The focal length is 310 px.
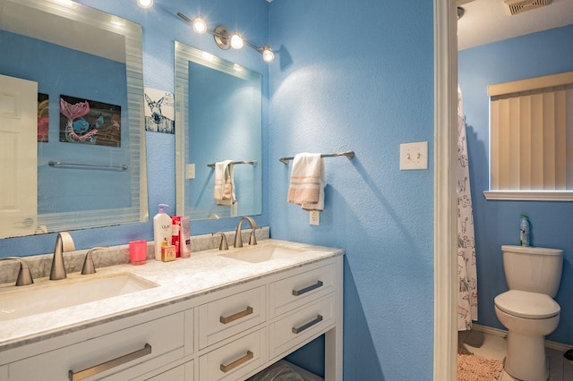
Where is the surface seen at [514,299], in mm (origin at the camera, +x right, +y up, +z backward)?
(1574, -751, -2143)

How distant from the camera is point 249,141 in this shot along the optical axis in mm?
1944

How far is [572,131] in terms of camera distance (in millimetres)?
2316

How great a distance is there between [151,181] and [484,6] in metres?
2.36

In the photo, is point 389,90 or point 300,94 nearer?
point 389,90

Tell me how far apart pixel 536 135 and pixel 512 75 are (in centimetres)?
52

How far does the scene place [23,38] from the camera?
3.71ft

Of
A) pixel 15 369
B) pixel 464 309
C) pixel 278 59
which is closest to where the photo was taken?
pixel 15 369

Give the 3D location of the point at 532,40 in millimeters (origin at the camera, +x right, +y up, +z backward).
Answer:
(1918, 1171, -2422)

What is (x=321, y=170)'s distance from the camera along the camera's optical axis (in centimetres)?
169

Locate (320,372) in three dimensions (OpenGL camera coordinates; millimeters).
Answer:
(200, -1056, -1799)

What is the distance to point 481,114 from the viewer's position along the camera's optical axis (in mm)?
2629

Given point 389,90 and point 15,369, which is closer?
point 15,369

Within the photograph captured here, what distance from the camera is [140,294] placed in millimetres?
938

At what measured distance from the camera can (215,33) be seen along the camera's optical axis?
1.71m

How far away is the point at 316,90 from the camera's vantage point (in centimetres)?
180

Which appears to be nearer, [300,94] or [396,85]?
[396,85]

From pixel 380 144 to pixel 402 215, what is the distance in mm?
370

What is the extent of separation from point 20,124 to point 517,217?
3125 millimetres

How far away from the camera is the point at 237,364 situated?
109 centimetres

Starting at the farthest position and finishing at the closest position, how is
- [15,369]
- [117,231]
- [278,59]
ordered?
1. [278,59]
2. [117,231]
3. [15,369]

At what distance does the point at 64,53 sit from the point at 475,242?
3.04 m

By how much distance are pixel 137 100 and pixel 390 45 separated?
123cm
